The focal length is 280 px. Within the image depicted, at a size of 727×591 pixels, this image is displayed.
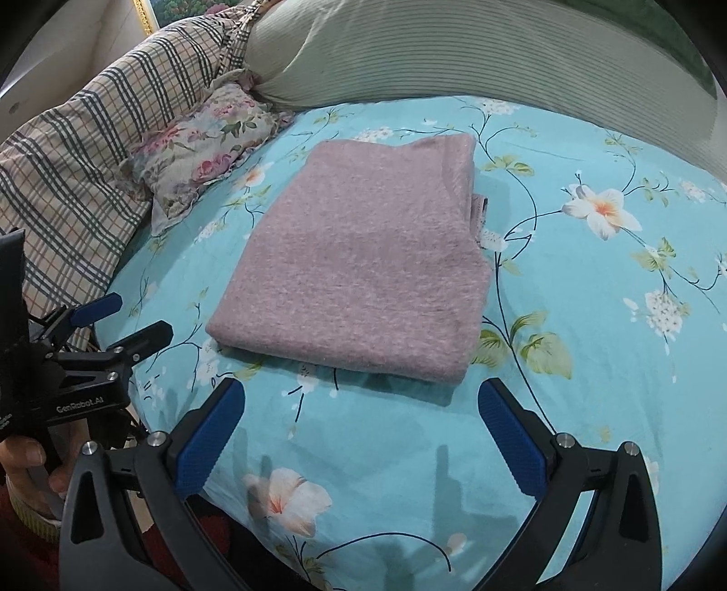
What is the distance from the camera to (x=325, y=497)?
0.147m

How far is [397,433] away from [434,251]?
0.129m

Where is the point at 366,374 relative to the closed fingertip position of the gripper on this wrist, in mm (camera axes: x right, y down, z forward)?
(4, 17, 67)

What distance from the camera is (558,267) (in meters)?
0.209

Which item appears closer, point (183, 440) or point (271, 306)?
point (183, 440)

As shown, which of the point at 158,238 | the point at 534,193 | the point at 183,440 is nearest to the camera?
the point at 183,440

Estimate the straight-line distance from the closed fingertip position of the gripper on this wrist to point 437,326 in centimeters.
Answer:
7.0

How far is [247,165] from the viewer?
1.750 feet

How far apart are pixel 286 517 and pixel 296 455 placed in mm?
48

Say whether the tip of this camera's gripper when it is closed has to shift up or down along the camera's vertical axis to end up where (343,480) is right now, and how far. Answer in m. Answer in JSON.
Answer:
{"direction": "down", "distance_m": 0.079}

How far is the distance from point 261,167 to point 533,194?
487mm

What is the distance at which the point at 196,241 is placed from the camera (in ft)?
1.290

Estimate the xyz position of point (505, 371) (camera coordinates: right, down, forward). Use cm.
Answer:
(10.2, 5.0, 17.2)

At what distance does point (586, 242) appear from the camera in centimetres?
21.3

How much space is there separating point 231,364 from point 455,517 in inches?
8.38

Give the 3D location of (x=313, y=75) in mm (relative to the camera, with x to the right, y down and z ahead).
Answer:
(-110, -537, 505)

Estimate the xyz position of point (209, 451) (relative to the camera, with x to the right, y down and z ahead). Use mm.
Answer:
(-52, 52, 76)

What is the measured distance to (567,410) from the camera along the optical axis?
134mm

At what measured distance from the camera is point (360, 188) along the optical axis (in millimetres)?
273

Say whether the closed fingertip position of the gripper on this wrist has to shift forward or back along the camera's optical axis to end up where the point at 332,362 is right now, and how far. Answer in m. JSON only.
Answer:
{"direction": "forward", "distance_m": 0.055}

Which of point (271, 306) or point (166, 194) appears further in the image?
point (166, 194)

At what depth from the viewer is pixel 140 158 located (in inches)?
16.43

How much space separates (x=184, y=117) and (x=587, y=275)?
2.585ft

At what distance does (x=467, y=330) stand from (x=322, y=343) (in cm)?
9.5

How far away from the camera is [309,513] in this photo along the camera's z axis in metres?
0.142

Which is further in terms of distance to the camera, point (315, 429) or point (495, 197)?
point (495, 197)

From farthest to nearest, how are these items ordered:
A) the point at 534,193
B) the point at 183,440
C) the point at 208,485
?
1. the point at 534,193
2. the point at 208,485
3. the point at 183,440
